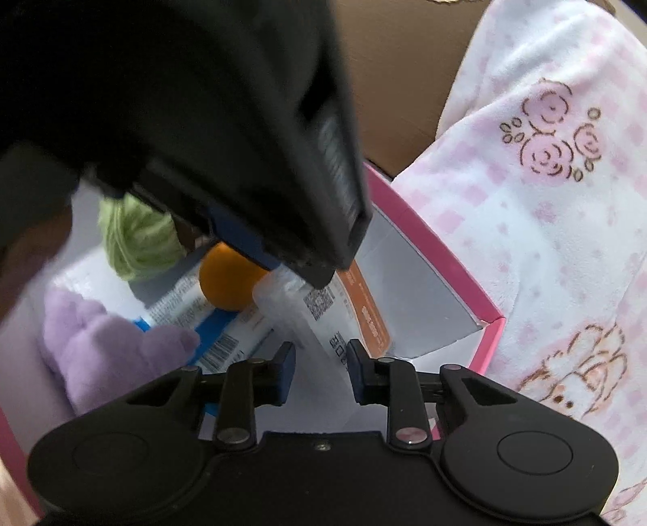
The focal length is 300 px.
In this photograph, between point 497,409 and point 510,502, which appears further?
point 497,409

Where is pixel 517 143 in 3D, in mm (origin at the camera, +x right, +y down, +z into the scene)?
(114, -80, 136)

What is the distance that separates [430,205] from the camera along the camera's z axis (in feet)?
0.535

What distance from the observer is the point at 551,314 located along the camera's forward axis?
13.7 centimetres

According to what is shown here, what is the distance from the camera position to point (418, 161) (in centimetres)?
17.4

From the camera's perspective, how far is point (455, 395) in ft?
0.241

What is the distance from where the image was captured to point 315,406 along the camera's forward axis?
0.572 ft

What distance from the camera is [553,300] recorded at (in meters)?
0.136

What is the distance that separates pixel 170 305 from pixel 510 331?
0.662ft

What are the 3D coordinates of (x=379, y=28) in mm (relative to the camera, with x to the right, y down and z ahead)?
(47, -209, 183)

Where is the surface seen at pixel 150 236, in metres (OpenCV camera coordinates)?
(-0.091, -0.023, 0.142)

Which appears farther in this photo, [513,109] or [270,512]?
[513,109]

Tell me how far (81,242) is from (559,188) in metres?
0.308

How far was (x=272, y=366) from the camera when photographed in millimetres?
100

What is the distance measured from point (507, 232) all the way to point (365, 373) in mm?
115

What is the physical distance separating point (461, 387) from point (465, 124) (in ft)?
0.514

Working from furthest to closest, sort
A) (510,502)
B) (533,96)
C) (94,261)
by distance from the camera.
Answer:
(94,261) → (533,96) → (510,502)

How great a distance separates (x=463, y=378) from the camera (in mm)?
82

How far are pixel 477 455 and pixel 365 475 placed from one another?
23mm

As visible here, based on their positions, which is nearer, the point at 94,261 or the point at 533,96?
the point at 533,96

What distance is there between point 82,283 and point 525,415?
0.227 m

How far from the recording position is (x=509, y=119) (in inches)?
5.29

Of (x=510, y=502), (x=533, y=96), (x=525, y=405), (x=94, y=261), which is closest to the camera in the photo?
(x=510, y=502)
